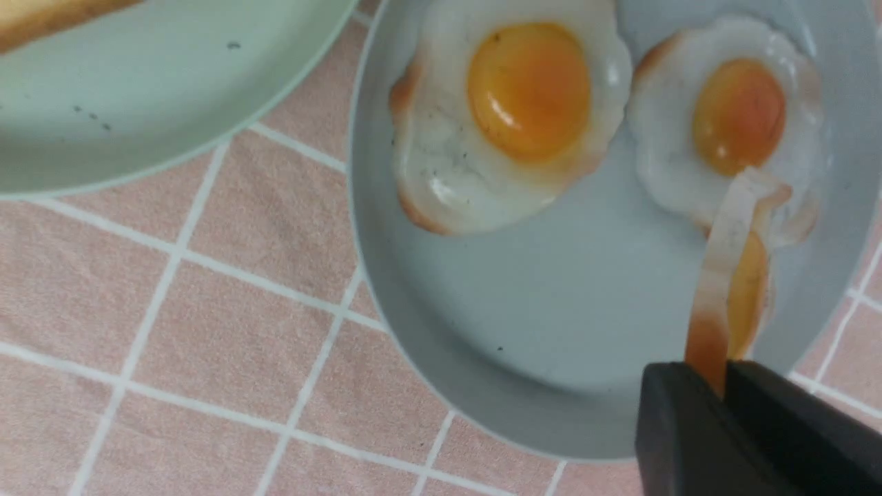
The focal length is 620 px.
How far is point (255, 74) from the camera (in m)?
0.164
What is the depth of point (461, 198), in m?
0.188
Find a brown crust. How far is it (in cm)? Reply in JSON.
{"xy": [663, 49], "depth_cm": 20.3}
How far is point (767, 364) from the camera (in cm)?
22.5
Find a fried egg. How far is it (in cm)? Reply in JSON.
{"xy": [513, 88], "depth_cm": 18.3}
